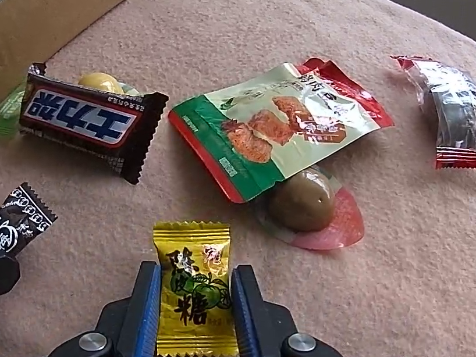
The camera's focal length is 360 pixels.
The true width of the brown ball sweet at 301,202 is 26 mm.
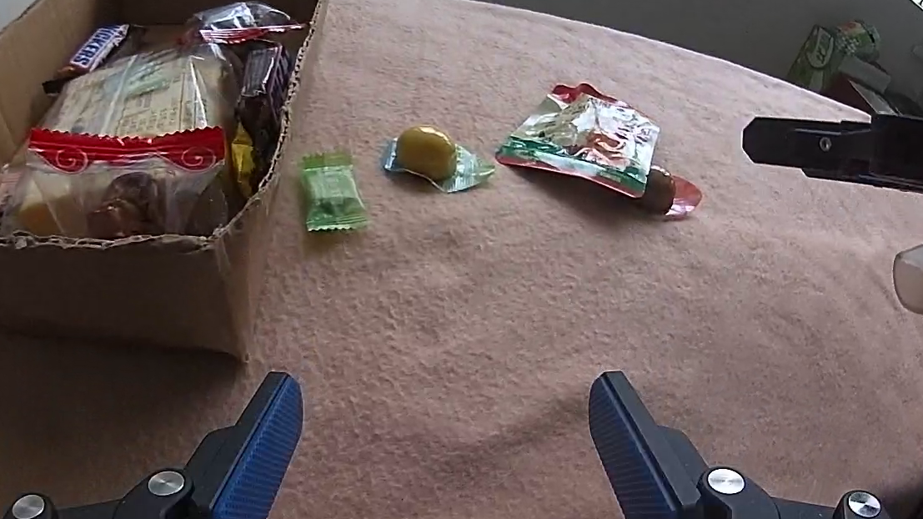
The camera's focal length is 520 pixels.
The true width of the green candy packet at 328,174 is 22 mm.
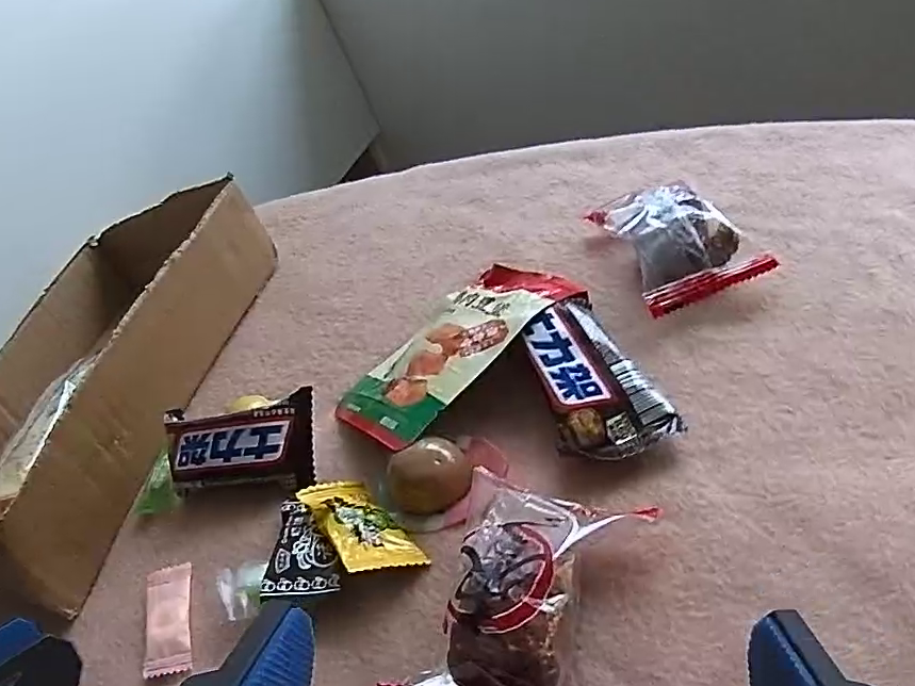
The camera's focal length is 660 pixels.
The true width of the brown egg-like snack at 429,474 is 29 mm.
